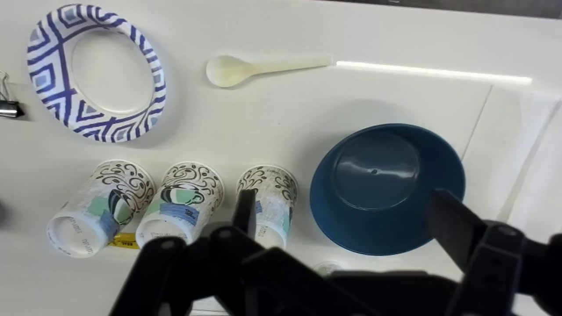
Question: How wide is the paper cup at [114, 195] where the fingers would close on it (cm)? A rough figure will do. Just the number.
Answer: 7

